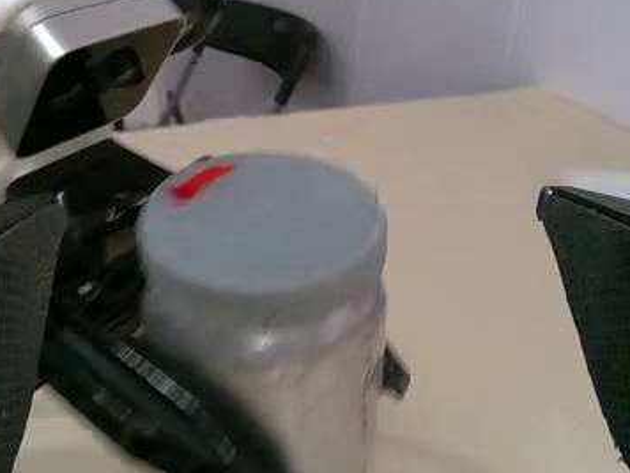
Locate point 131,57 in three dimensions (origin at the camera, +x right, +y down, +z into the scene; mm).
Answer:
(-42, -41, 155)

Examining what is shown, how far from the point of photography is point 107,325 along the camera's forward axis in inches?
5.76

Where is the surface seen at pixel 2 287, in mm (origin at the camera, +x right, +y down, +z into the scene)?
(-35, 6, 76)

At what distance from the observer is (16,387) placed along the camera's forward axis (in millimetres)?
82

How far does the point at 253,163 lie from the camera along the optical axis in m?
0.163

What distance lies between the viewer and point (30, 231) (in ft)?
0.283

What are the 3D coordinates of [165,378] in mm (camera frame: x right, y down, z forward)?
(-29, 27, 134)

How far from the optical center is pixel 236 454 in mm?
130

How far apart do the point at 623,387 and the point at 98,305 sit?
10.6cm

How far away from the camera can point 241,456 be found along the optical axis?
130 mm

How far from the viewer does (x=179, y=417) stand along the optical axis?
0.425 ft

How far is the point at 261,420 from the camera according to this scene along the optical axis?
136 millimetres

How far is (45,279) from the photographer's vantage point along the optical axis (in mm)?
93
